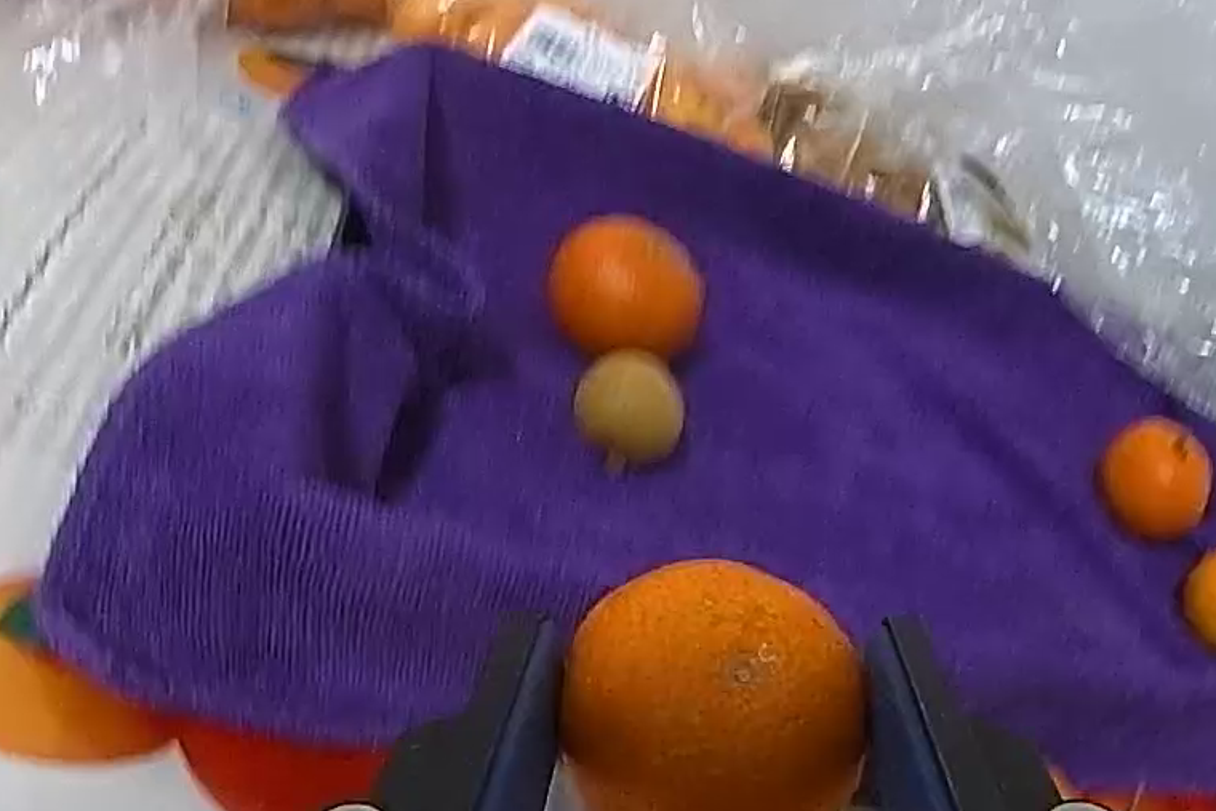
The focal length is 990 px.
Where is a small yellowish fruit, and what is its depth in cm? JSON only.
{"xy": [626, 395], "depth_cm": 22.8}
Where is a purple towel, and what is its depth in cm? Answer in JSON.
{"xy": [314, 504], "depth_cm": 14.2}
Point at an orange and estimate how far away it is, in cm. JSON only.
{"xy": [714, 720], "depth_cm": 10.8}
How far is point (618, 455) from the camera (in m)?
0.231
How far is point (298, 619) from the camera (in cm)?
14.3
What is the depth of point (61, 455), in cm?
16.3
